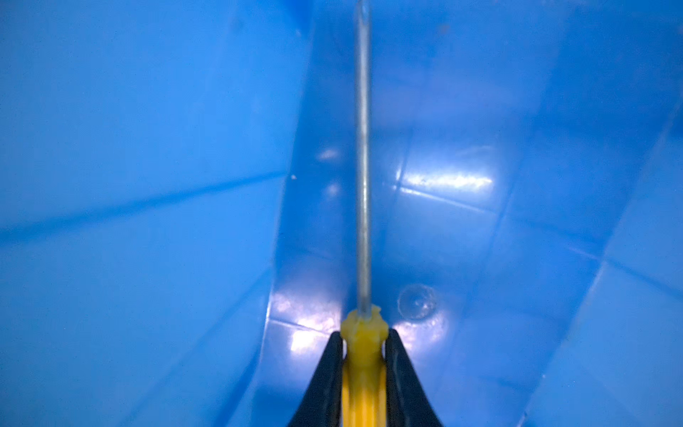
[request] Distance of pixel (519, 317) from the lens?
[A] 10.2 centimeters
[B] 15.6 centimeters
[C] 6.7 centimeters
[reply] [A] 10.2 centimeters
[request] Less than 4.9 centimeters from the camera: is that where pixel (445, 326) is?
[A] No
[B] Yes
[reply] [A] No
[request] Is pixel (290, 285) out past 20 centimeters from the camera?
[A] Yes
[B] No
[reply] [B] No
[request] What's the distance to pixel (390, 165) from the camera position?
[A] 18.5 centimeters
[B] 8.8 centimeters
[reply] [B] 8.8 centimeters
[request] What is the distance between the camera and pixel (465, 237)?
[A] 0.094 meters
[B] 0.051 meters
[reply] [A] 0.094 meters
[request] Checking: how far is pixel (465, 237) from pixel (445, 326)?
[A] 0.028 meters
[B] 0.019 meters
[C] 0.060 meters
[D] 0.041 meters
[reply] [D] 0.041 meters
